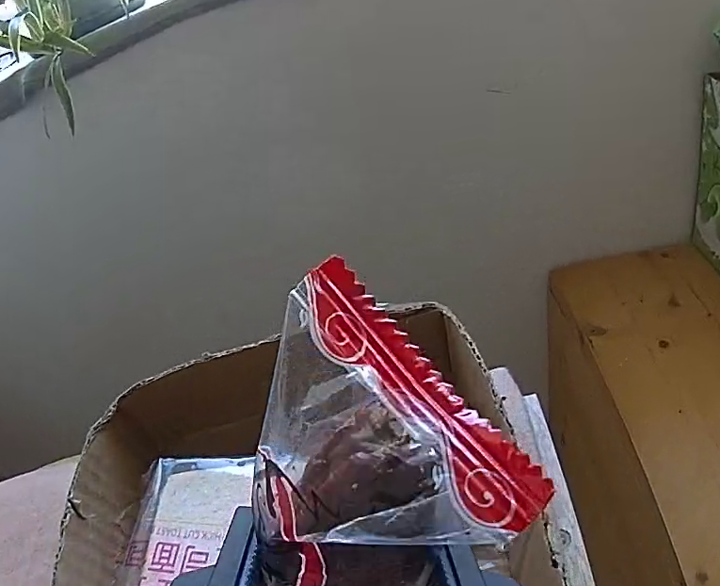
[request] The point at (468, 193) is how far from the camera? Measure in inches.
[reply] That's 25.5 in.
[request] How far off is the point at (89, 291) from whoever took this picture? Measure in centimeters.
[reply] Somewhere near 67.0 cm.
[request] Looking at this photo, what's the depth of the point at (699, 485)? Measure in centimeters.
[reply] The depth is 45.1 cm.
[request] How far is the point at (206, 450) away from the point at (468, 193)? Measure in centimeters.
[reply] My estimate is 46.6 cm.
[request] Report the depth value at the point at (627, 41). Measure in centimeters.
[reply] Maybe 54.4 cm.
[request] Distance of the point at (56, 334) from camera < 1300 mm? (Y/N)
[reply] Y
